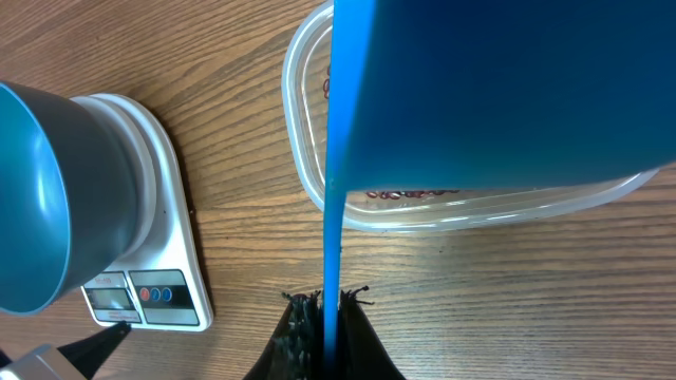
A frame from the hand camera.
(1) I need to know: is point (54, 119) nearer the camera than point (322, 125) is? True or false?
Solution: False
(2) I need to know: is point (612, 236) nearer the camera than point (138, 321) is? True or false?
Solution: True
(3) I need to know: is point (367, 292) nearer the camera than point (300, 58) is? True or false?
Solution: False
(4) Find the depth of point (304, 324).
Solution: About 0.073 metres from the camera.
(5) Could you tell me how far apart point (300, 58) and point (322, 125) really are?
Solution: They're about 0.035 metres apart.
